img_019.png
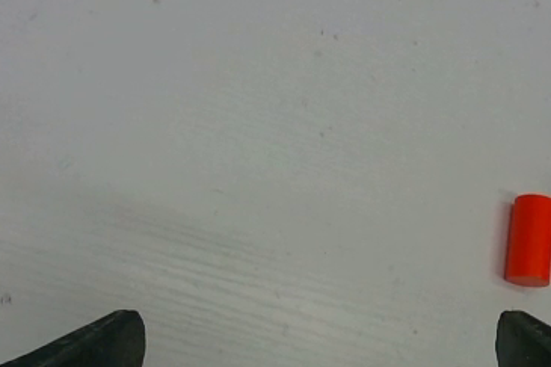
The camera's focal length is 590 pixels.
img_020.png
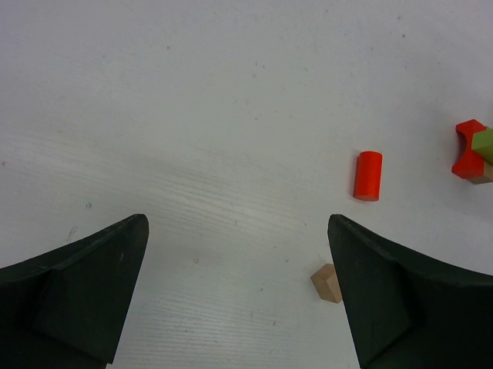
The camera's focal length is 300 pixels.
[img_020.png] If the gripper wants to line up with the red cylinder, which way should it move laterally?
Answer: right
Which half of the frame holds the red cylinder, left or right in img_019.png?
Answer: right
